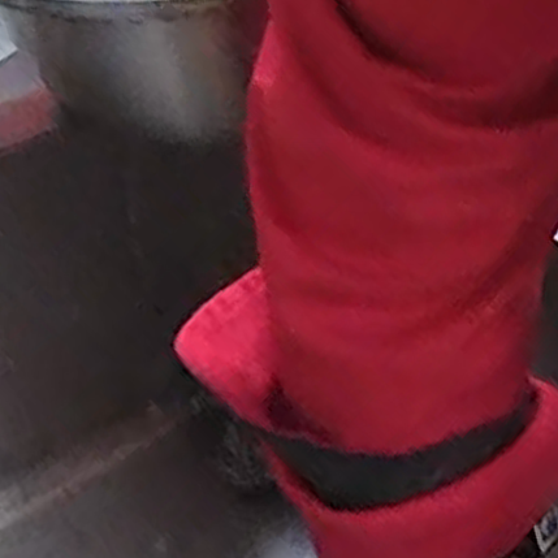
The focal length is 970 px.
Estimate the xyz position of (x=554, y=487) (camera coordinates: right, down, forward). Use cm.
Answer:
(11.4, 8.6, 40.2)

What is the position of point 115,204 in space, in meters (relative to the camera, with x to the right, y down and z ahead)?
(-0.097, -0.045, 0.587)

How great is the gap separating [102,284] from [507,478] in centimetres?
31.4

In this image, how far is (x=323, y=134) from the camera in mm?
296

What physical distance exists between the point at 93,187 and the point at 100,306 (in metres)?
0.09

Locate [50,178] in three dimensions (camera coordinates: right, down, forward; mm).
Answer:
(-128, -57, 553)

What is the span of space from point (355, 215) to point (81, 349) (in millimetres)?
358

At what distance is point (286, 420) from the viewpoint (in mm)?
365

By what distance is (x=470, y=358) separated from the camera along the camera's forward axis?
352mm

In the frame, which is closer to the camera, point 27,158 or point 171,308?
point 27,158

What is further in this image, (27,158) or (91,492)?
(91,492)

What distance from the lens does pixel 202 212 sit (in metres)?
0.62

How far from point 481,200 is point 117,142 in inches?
12.60

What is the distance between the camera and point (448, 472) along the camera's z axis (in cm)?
37.4

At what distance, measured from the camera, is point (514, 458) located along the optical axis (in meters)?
0.38

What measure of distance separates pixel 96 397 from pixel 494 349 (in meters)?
0.35

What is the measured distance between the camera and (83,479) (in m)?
0.65

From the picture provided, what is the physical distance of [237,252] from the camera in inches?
25.42

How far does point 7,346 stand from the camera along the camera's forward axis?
23.66 inches

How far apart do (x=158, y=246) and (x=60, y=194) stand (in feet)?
0.26

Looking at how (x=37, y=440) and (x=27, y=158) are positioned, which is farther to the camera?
(x=37, y=440)
